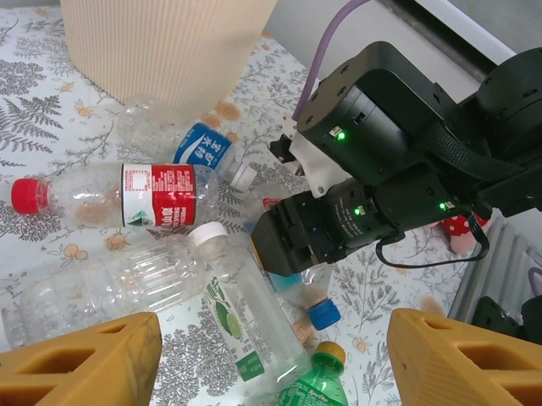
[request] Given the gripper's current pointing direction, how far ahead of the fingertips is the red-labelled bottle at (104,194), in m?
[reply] 0.193 m.
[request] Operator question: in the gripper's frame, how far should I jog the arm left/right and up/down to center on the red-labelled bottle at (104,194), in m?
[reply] 0.146 m to the left; 0.046 m down.
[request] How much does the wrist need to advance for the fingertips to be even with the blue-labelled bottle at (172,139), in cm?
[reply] 29.0 cm.
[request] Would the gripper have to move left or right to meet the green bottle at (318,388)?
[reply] Right.
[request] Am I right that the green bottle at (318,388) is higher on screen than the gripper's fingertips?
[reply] No.
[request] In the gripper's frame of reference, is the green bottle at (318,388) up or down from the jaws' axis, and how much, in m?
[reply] 0.188 m down.
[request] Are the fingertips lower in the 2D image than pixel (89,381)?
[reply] No.
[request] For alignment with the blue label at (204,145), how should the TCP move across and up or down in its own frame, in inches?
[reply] 2.9 in to the left; 1.1 in down.
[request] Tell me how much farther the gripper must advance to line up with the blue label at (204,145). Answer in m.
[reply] 0.284 m.
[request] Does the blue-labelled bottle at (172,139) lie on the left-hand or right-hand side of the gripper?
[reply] Left.
